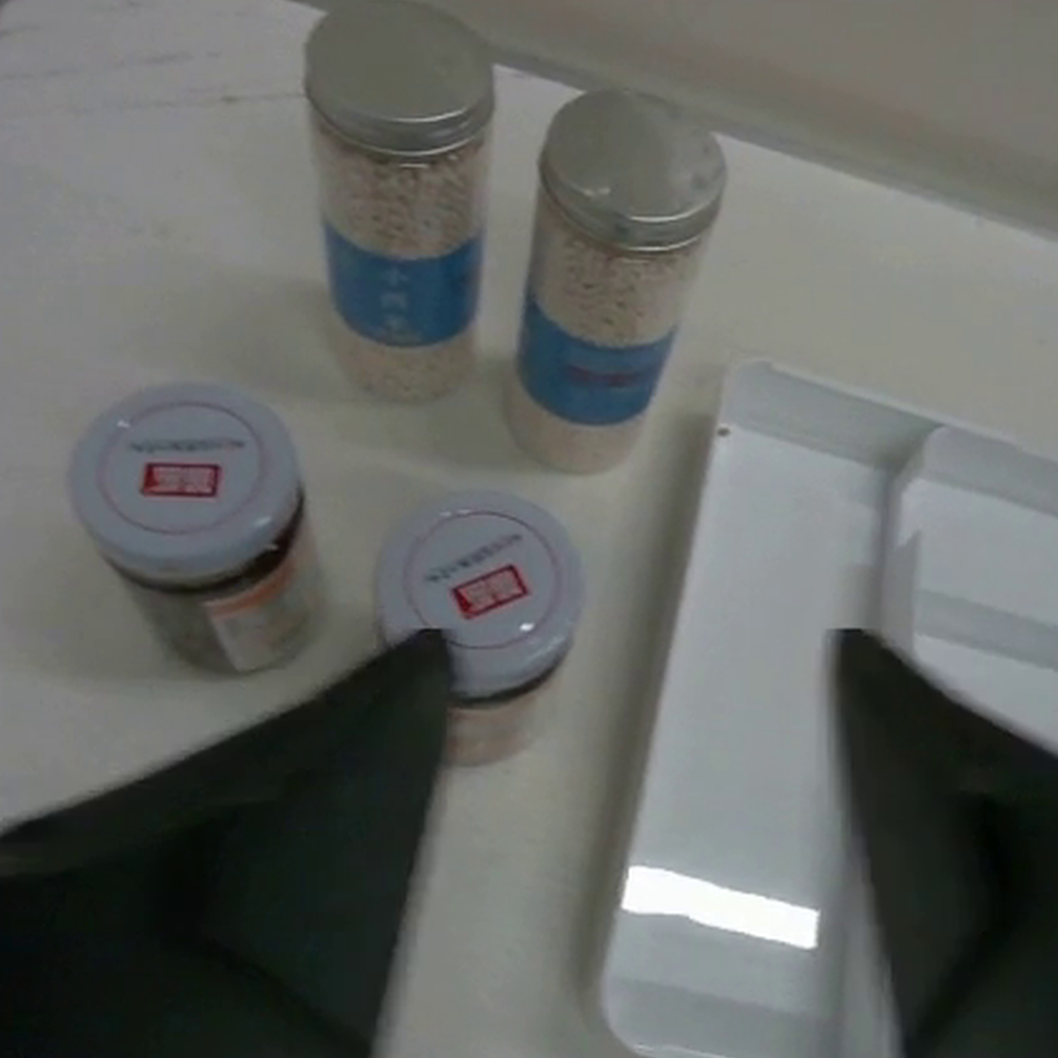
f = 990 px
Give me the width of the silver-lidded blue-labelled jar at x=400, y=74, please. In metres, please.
About 0.053 m, judging by the image.
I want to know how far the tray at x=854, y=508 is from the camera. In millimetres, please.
Estimated at 444 mm.
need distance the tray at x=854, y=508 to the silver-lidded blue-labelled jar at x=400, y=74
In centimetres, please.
I get 25.4 cm.
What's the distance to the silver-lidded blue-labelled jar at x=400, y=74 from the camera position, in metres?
About 0.301 m from the camera.
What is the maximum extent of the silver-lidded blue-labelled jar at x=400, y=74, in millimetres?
I make the silver-lidded blue-labelled jar at x=400, y=74 about 152 mm.
